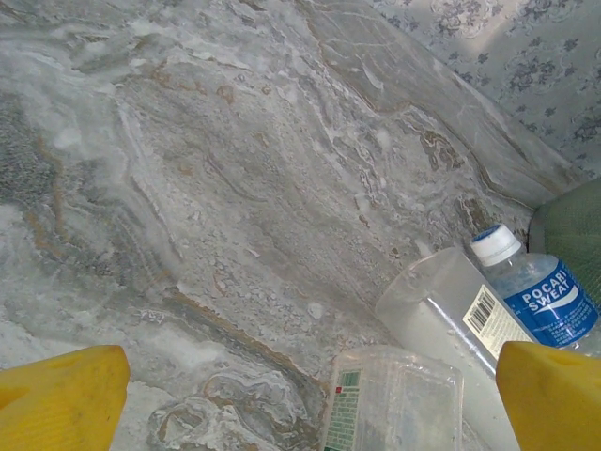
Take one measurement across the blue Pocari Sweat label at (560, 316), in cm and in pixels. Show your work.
Actual size ≈ 4.4 cm
Endpoints: (536, 284), (577, 338)
Size in the image = √((577 − 536)² + (338 − 284)²) = 68 px
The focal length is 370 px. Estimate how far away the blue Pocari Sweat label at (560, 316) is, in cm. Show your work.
Depth = focal length × actual size ÷ size in the image = 370 × 4.4 ÷ 68 = 23.9 cm
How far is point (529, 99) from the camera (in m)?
0.461
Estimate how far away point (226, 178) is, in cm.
24.2
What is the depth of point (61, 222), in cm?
19.0
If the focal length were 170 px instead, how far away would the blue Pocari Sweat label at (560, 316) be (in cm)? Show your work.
Depth = focal length × actual size ÷ size in the image = 170 × 4.4 ÷ 68 = 11.0 cm
